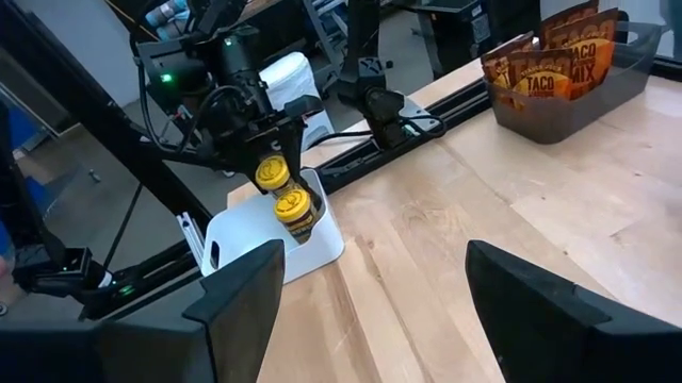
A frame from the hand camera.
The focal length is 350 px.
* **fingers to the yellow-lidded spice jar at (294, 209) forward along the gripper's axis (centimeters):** 31.3
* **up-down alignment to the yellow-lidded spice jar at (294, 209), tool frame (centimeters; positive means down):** 12.0
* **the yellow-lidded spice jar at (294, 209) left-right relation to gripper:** left
